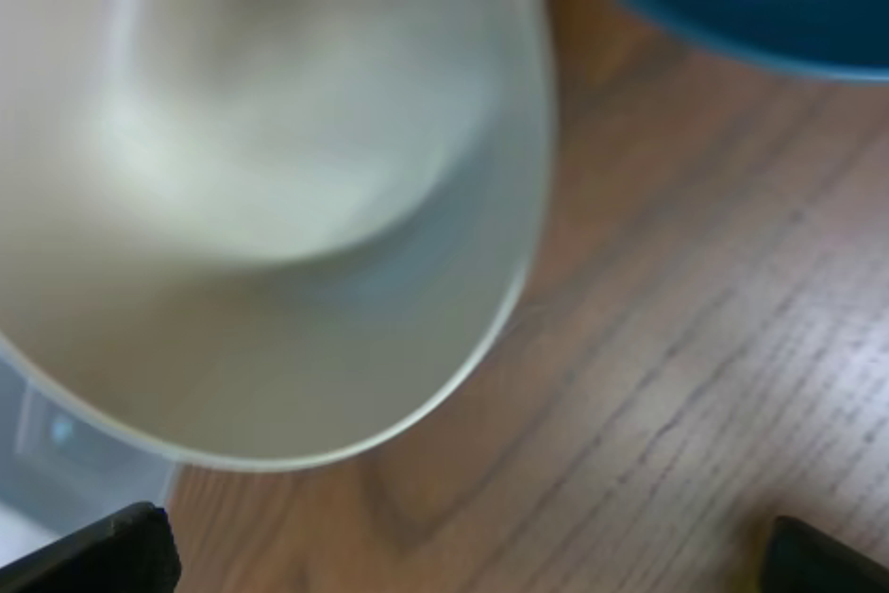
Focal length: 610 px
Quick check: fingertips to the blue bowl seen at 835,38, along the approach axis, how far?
5.5 cm

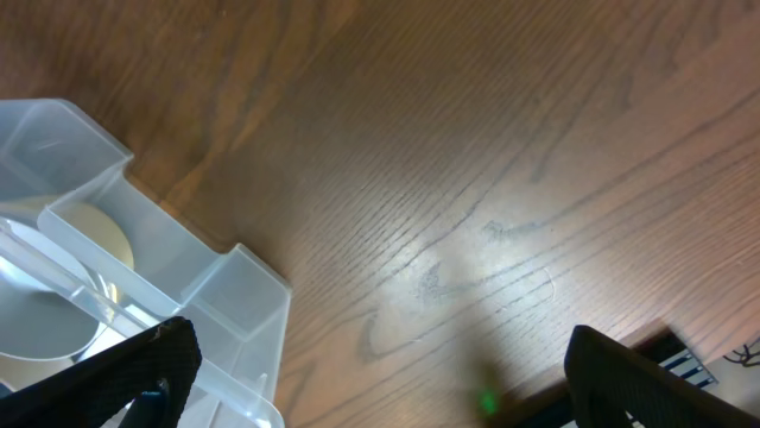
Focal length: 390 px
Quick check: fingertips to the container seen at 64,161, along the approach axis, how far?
20.5 cm

